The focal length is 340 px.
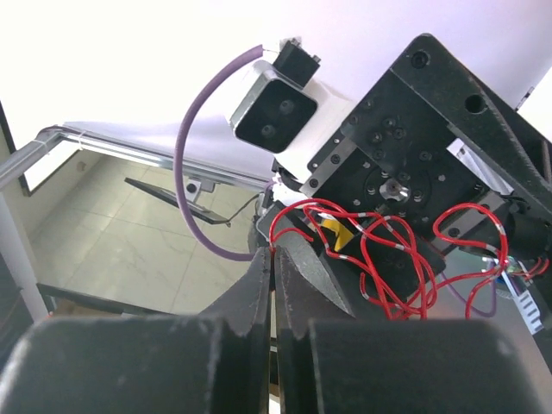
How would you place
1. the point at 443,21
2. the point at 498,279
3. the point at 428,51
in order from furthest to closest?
the point at 443,21, the point at 498,279, the point at 428,51

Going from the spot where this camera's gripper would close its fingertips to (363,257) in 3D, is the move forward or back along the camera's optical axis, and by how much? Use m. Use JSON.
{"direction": "forward", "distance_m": 0.053}

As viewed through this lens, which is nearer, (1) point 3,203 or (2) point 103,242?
(1) point 3,203

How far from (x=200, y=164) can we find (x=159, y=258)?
2210mm

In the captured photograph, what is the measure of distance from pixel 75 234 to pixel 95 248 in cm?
23.2

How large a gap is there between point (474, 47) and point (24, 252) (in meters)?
2.832

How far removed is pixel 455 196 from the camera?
0.193 metres

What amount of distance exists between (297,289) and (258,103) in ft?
0.403

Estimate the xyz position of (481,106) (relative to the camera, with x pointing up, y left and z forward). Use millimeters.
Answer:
(45, -88, 143)

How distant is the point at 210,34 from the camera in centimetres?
62.5

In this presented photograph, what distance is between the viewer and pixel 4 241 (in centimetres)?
229.1

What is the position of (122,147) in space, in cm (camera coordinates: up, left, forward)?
(15.6, 37.6, 81.3)

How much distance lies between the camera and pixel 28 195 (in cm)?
253.8

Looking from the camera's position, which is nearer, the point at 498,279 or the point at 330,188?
the point at 330,188

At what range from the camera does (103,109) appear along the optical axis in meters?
0.761

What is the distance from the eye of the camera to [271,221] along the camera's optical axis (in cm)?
20.6

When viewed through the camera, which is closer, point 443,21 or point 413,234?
point 413,234

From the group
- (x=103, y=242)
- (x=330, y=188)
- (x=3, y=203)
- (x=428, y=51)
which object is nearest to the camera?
(x=428, y=51)

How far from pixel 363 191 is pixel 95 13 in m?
0.669

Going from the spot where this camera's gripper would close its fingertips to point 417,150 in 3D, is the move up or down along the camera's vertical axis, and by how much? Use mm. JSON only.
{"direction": "up", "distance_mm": 51}

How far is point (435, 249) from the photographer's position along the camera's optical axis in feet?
0.643

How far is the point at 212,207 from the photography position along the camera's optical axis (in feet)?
10.925

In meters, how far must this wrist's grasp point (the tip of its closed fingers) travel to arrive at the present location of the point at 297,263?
0.049

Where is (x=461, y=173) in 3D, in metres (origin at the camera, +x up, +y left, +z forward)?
(0.021, -0.104, 0.187)

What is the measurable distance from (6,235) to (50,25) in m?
2.195

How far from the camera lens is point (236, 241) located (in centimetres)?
311.4

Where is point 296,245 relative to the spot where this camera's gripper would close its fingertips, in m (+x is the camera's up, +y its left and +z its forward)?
(-0.002, -0.013, 0.047)
